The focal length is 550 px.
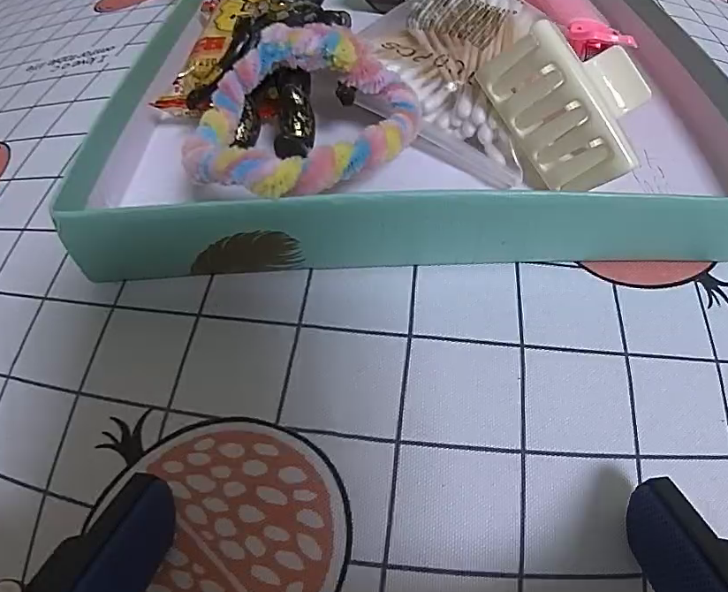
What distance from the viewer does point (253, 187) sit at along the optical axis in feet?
0.41

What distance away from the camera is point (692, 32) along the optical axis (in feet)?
0.87

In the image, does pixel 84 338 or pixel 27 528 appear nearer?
pixel 27 528

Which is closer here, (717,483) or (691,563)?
(691,563)

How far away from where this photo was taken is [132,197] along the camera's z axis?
177 mm

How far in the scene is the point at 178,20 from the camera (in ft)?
0.72

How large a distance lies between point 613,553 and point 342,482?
0.06m

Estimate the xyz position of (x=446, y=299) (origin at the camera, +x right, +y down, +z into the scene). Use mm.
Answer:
(22, 1, 147)

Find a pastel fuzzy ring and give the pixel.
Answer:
(299, 106)

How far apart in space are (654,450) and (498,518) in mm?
44

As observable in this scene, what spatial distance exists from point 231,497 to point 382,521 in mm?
35

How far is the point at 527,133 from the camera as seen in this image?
15.5cm

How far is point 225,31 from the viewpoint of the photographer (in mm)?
198

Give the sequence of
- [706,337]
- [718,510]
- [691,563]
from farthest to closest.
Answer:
[706,337] → [718,510] → [691,563]

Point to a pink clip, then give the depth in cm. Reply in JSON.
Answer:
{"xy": [595, 36], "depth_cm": 18.5}

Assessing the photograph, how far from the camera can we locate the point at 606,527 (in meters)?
0.10

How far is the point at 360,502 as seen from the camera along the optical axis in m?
0.11

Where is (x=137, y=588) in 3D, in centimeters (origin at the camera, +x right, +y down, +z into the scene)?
(-4.5, 5.6, 8.8)

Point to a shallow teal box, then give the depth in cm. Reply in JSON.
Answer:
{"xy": [431, 234], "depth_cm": 14.1}

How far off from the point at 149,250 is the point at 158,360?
3.1cm
